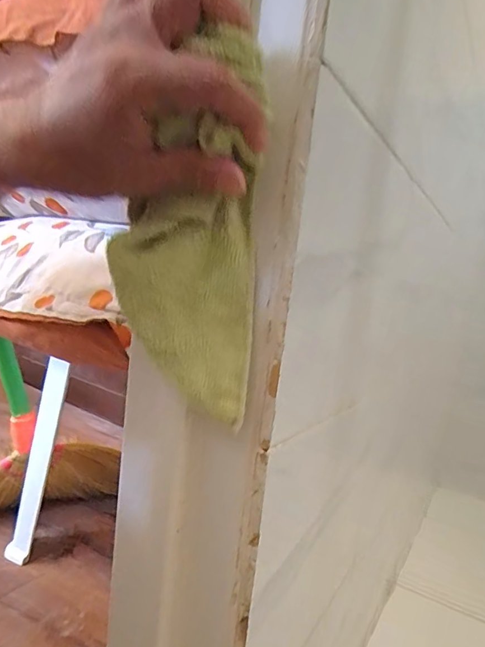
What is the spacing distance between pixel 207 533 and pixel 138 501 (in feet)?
0.195

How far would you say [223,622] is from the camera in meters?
0.258

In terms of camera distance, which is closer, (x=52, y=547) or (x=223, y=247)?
(x=223, y=247)

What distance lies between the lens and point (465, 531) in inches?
37.60

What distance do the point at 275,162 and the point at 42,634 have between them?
2.039 feet

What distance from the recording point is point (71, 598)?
0.609 meters

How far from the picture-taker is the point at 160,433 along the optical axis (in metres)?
0.282

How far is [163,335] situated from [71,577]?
58.8cm

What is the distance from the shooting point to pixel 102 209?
468mm

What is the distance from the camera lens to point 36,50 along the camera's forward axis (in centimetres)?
47.6

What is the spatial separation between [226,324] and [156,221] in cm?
6.4

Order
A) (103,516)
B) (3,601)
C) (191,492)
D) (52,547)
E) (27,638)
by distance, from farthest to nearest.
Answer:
(103,516), (52,547), (3,601), (27,638), (191,492)

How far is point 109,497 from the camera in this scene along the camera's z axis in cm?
85.8

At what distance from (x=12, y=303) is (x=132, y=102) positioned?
0.934 ft

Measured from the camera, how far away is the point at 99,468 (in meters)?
0.826

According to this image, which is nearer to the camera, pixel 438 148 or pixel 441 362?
pixel 438 148

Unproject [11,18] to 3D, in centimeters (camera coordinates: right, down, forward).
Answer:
(-23.5, -31.0, 49.1)

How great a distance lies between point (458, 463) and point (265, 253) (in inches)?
46.23

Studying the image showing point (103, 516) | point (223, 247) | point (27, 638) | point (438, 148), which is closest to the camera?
point (223, 247)

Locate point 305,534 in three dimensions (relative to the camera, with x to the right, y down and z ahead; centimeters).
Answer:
(4.6, 15.5, 31.6)

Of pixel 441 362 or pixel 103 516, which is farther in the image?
pixel 441 362

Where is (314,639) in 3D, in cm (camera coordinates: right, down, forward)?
(6.3, 27.7, 36.9)

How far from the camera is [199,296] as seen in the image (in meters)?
0.247
